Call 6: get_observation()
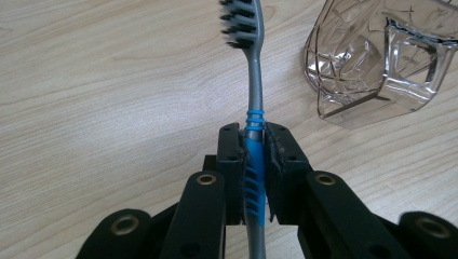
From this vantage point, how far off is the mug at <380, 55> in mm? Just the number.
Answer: 104
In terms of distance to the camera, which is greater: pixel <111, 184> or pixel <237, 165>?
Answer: pixel <111, 184>
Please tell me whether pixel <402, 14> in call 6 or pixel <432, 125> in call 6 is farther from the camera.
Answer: pixel <432, 125> in call 6
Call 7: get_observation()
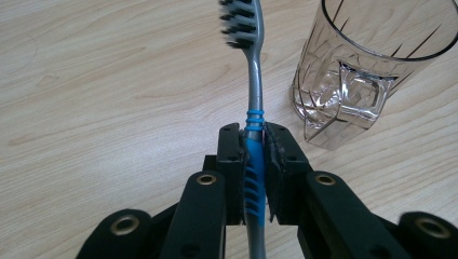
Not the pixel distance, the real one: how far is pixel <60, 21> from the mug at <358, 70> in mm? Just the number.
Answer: 310
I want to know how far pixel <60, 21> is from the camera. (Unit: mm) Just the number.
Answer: 266
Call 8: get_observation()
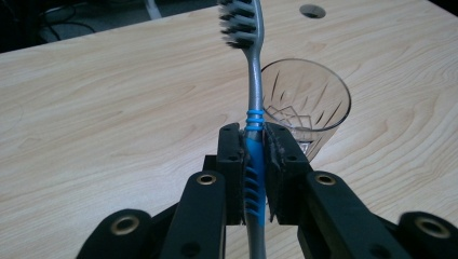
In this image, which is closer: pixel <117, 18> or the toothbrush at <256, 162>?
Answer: toothbrush at <256, 162>
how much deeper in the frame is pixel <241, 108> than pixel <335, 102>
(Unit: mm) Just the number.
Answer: 98
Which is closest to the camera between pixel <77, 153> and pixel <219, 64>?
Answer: pixel <77, 153>
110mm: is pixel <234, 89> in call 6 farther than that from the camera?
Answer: yes
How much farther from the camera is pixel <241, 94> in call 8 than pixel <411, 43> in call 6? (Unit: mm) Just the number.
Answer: 219
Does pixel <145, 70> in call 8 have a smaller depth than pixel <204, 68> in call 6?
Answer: no
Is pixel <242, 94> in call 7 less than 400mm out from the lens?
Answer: yes
